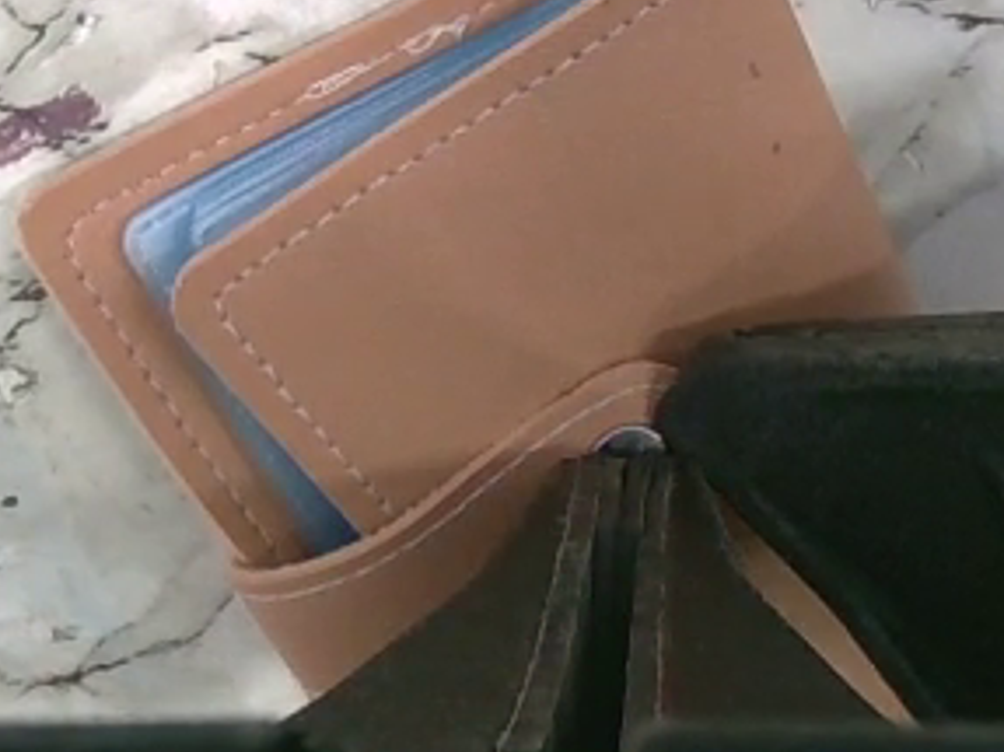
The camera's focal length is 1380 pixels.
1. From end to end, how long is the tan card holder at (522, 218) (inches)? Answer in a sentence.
The longest side of the tan card holder at (522, 218) is approximately 3.1 inches.
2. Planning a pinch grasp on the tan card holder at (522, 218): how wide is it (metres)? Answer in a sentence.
For the tan card holder at (522, 218), the width is 0.049 metres.
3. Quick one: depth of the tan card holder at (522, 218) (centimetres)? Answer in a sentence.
Measured from the camera, the tan card holder at (522, 218) is 13.6 centimetres away.
